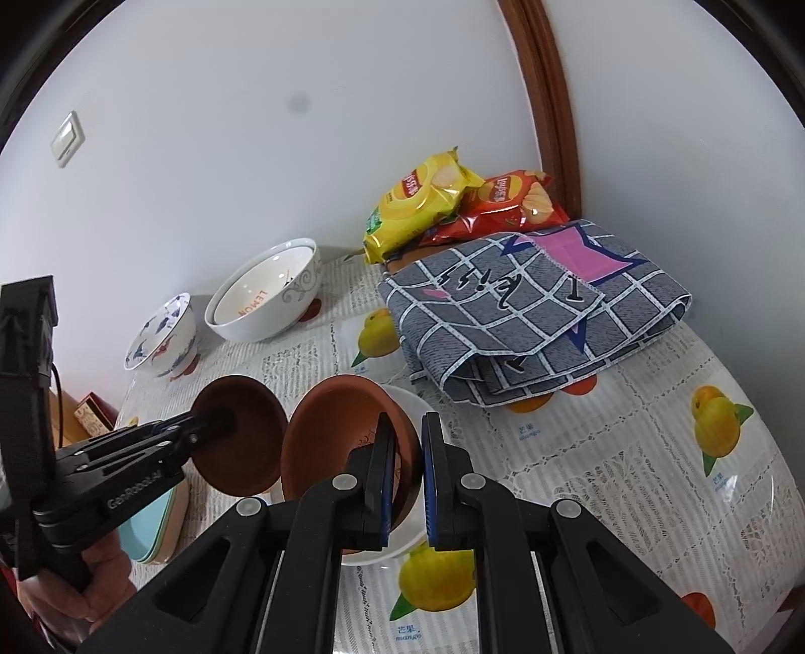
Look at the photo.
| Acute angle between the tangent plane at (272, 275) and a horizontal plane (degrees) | 52 |
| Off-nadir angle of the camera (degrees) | 50 |
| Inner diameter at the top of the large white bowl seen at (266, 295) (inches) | 7 |
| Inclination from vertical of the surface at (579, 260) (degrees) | 78 |
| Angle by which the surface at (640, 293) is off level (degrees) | 23 |
